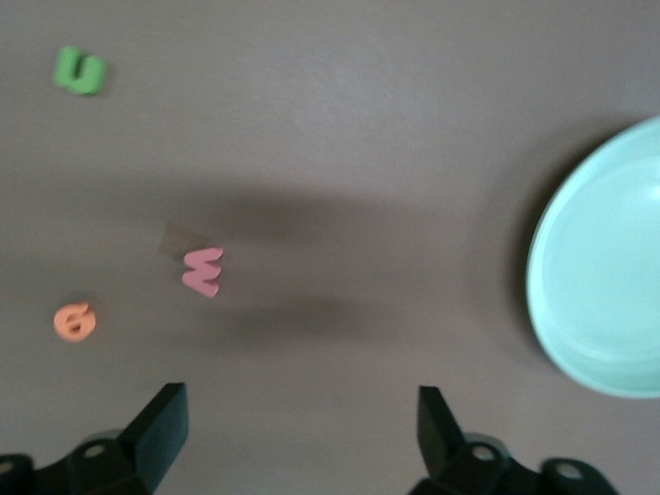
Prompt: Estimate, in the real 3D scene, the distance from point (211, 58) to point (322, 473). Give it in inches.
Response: roughly 12.6 inches

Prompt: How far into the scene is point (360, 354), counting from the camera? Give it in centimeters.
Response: It's roughly 30.0 centimeters from the lens.

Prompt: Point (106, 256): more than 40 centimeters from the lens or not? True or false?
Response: false

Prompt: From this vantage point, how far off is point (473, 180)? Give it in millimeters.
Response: 273 millimeters, roughly.

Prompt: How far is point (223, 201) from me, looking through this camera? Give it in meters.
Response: Maybe 0.271 meters.

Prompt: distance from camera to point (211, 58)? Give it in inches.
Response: I'd say 9.9 inches.

